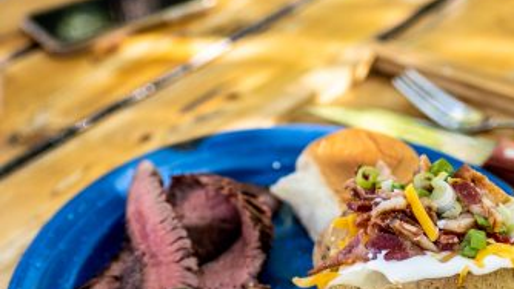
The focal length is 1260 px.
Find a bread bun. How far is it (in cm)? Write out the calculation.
Location: (336, 172)
Endpoints: (285, 202), (399, 140)
Size in pixels = sqrt((399 - 285)**2 + (202 - 140)**2) = 130 px
Actual size ~ 6.9 cm
Depth = focal length * actual size / size in pixels = 1260 * 6.9 / 130 = 66.9 cm
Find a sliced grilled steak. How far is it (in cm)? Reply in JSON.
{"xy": [150, 285], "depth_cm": 62.4}
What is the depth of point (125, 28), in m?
0.861
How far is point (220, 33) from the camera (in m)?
0.895
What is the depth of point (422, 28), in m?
0.886
